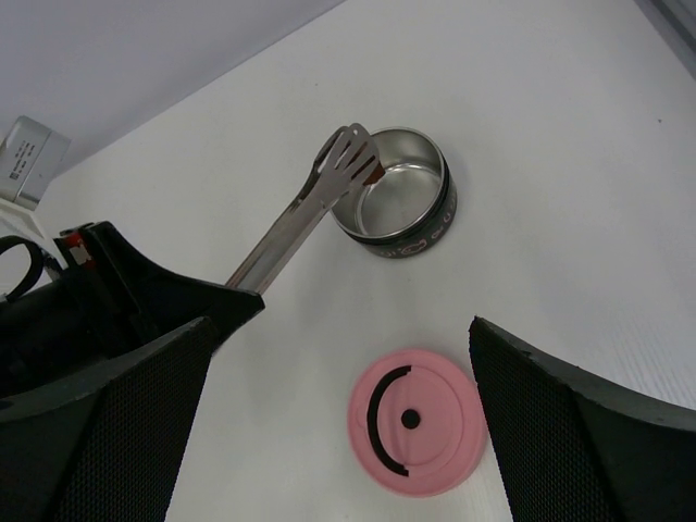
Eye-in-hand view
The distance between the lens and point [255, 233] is 0.539 m.
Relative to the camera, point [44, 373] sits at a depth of 0.209 m.
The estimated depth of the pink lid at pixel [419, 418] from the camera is 0.363 m.
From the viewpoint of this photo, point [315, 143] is 0.545 m away.
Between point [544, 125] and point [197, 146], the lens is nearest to point [544, 125].
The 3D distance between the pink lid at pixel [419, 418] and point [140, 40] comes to 0.660 m.
